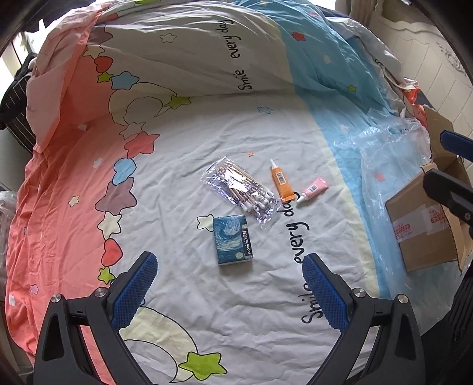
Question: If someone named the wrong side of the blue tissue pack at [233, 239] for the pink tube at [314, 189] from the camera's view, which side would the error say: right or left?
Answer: left

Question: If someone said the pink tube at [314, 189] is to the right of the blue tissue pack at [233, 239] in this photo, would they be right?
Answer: yes

